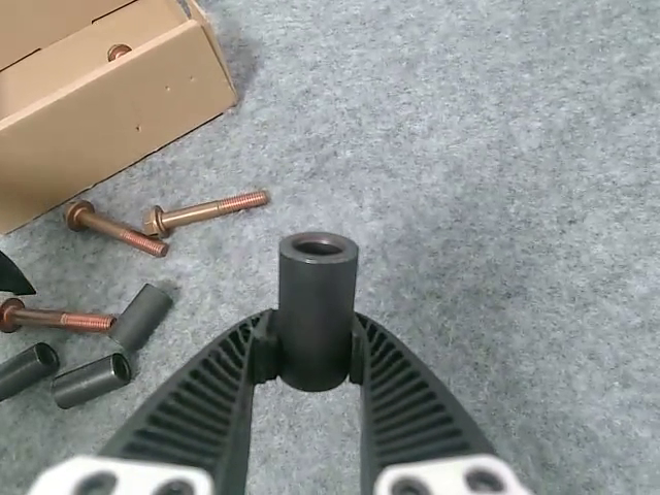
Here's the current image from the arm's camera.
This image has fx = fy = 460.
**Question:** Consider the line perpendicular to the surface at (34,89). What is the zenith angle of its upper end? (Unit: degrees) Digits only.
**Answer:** 1

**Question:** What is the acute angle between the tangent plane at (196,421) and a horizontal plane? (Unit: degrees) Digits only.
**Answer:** 43

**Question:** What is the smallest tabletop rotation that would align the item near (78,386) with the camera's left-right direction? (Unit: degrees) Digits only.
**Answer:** 21

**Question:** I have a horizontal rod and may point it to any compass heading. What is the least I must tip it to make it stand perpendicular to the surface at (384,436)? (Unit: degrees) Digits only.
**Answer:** 46

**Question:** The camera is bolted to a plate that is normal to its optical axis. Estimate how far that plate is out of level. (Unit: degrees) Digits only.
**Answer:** 30

